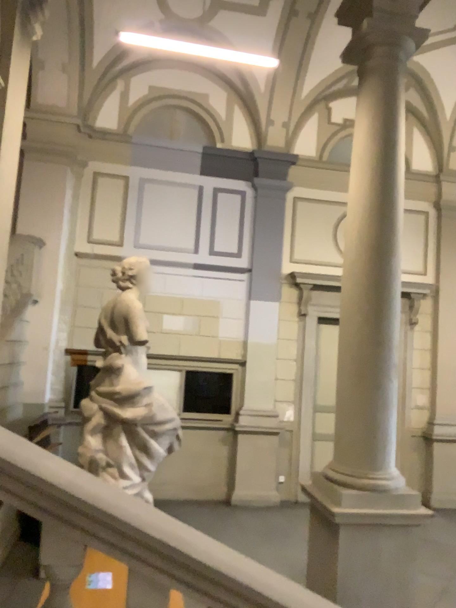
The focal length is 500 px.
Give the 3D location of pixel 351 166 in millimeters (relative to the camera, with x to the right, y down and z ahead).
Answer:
(1164, -1292, 4750)

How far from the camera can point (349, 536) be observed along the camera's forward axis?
13.6ft

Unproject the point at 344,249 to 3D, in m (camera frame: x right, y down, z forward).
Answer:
(1.09, -0.50, 4.71)

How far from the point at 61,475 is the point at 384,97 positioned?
4362 mm

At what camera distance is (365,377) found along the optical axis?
173 inches

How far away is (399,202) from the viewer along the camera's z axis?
4566 millimetres

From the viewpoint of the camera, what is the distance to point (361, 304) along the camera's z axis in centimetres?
448

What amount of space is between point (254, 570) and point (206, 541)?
0.60ft

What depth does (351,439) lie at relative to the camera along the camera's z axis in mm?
4383

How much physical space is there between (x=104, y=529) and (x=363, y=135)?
13.8ft

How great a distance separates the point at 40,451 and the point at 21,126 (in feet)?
11.9

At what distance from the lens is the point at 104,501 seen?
4.94 ft

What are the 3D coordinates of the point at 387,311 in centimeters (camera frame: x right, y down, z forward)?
(139, 8, 438)

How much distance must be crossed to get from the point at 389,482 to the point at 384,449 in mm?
275

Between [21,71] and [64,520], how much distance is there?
3838mm

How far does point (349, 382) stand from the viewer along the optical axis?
444 centimetres

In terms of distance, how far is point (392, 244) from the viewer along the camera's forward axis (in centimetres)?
444

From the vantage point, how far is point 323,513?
4418 mm
